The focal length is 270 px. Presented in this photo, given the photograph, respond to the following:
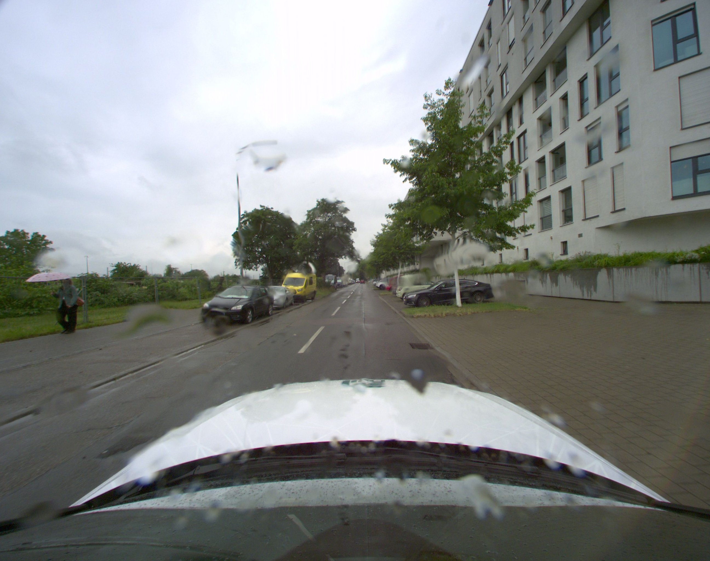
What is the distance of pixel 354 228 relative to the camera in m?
40.4

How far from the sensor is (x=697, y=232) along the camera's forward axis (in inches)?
492

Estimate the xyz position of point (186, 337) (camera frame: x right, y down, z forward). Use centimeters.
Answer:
(-545, 181, 833)

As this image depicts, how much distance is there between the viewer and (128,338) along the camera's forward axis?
8036 millimetres

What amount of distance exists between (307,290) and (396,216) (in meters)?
13.9

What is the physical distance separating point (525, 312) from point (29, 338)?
16.1 meters

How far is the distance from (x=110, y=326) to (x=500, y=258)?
2768 cm

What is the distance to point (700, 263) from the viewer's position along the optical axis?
9.24 m

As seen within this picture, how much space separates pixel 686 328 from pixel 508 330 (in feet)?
12.0

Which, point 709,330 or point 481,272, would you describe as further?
point 481,272

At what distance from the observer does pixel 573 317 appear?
8313 millimetres

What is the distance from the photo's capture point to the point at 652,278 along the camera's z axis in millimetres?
9986

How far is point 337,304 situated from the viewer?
18386 mm

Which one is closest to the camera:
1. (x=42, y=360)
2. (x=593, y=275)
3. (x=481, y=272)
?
(x=42, y=360)

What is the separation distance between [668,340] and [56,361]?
42.0 ft

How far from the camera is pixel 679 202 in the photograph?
11.6m

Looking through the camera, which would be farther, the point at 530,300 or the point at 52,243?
the point at 52,243

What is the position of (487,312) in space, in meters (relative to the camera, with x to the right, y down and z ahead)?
(5.03, 1.32, 10.43)

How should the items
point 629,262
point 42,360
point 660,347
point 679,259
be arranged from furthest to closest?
1. point 629,262
2. point 679,259
3. point 42,360
4. point 660,347

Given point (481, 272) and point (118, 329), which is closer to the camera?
point (118, 329)

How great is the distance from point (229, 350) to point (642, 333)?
31.7ft

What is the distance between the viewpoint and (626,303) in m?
10.2

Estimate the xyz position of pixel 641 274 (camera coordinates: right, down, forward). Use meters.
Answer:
(10.77, -0.18, 10.16)
